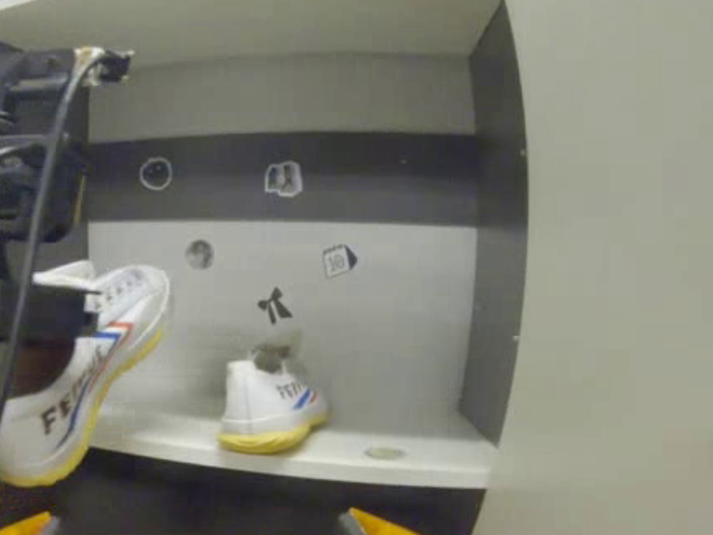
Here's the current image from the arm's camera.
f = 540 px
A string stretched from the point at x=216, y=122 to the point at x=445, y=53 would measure 304 millimetres.
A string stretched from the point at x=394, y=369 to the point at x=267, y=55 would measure 465 millimetres.
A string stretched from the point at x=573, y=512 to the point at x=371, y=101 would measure 538 millimetres.
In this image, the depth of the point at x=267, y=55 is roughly 611 millimetres.
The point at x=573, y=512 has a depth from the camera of 227 millimetres.
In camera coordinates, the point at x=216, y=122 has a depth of 626 millimetres.
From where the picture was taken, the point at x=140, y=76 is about 627 millimetres away.
